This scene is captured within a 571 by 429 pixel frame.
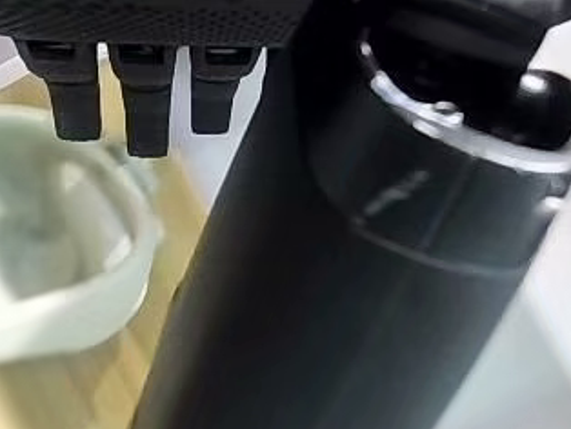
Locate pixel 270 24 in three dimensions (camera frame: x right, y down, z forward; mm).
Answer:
(-2, -25, 69)

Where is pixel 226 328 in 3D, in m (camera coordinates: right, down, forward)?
(-0.008, 0.015, 0.075)

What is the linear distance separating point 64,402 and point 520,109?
0.228 m

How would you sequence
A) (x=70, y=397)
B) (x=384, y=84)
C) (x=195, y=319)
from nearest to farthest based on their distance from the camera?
(x=384, y=84), (x=195, y=319), (x=70, y=397)

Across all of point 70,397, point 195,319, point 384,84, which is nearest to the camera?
point 384,84

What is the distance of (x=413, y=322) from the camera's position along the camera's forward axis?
0.065 meters

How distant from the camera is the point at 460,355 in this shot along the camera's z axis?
7.1cm

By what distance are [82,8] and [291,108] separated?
2.8cm

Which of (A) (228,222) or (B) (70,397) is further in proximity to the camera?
(B) (70,397)

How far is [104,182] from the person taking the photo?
0.708 ft

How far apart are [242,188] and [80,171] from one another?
0.162 meters

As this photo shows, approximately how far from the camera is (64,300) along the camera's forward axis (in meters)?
0.203

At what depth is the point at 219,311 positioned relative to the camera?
0.247ft

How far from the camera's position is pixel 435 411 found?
0.077 metres

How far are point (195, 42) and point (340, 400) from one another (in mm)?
51

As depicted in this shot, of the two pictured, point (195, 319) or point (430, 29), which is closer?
point (430, 29)

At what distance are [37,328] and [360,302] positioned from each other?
0.536 feet

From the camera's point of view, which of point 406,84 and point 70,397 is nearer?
point 406,84

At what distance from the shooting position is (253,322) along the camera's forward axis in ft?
0.235

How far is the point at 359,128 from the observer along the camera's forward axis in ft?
0.186

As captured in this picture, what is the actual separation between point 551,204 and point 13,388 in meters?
0.211

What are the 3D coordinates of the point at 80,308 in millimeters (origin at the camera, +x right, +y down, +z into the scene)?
(-81, 37, 214)

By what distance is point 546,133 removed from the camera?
0.063 m
